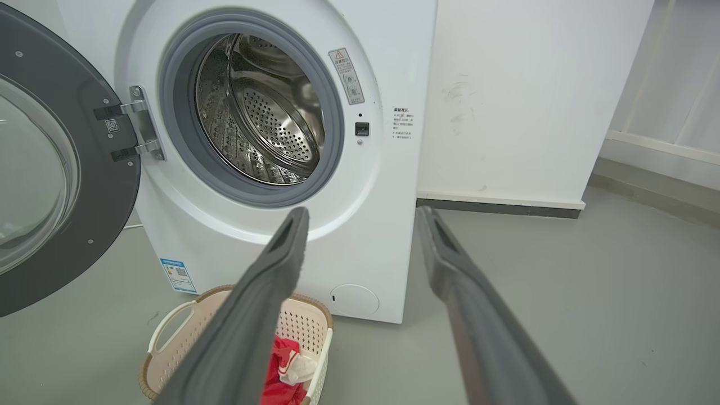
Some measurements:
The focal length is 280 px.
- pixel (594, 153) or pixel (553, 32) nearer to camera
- Pixel (553, 32).
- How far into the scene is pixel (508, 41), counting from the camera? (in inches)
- ~32.6 inches.
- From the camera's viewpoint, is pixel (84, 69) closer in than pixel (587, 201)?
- Yes.
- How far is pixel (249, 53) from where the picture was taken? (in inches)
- ~30.9 inches.
